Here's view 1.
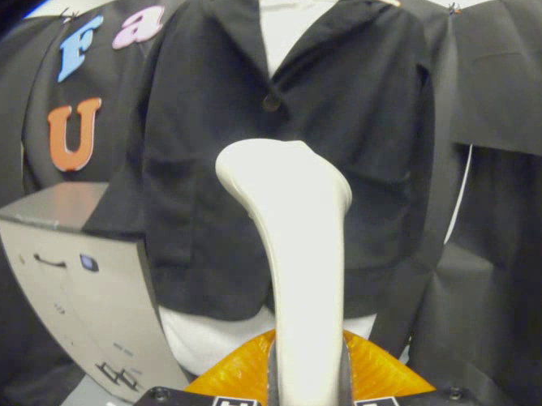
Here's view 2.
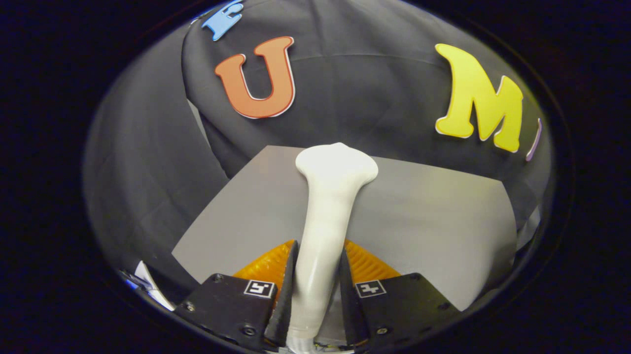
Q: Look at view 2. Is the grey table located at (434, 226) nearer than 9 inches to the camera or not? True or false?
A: true
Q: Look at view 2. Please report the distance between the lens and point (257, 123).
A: 17 inches
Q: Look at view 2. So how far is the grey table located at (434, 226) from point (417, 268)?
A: 2 inches
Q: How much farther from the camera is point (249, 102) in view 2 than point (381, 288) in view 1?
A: 2 inches
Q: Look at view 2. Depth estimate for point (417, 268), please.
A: 4 inches
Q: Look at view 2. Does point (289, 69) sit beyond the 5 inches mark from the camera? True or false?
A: true
